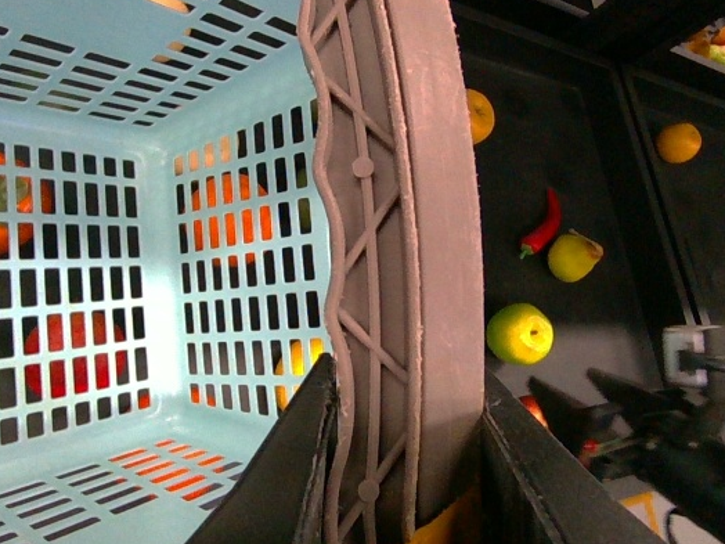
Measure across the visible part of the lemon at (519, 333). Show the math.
Actual size ≈ 7.7 cm
Opposite edges: (519, 303), (519, 363)
Size in pixels = 363 - 303 = 60 px
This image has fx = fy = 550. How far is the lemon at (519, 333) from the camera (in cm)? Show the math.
Depth = focal length × actual size / size in pixels = 550 × 7.7 / 60 = 70.6 cm
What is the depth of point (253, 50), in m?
0.28
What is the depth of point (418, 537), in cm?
7.6
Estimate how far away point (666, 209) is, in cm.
94.7
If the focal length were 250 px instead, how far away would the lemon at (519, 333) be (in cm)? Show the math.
Depth = focal length × actual size / size in pixels = 250 × 7.7 / 60 = 32.1 cm
